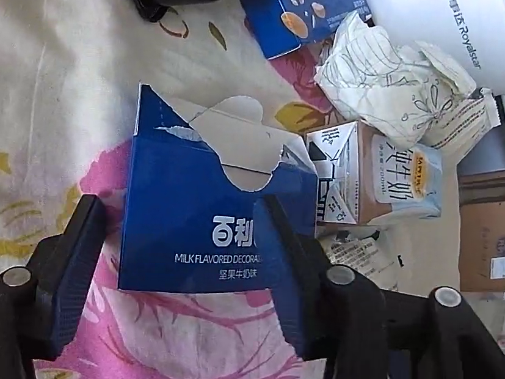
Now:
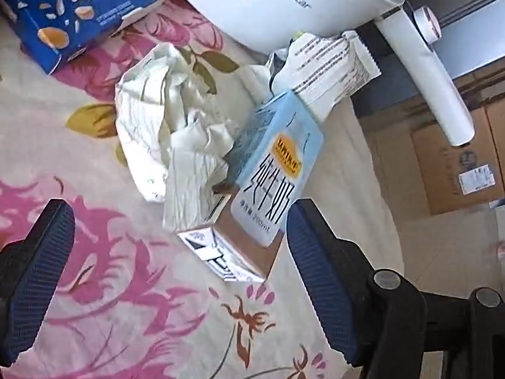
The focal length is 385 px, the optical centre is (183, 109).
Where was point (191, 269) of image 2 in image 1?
hidden
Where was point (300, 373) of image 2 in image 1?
out of view
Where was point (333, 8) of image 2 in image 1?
[495, 74]
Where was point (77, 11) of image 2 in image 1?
[313, 6]
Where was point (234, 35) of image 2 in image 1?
hidden
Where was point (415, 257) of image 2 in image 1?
hidden
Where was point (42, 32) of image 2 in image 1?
[286, 16]
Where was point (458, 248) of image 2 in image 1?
hidden
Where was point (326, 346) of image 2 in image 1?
out of view
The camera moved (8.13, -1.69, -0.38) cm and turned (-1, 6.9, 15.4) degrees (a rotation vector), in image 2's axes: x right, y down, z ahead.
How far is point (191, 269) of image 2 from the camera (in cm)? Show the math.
In image 1: hidden, so can't triangulate
Estimated depth: about 20.0 cm
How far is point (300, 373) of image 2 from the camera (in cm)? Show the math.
In image 1: out of view, so can't triangulate
Estimated depth: about 21.3 cm
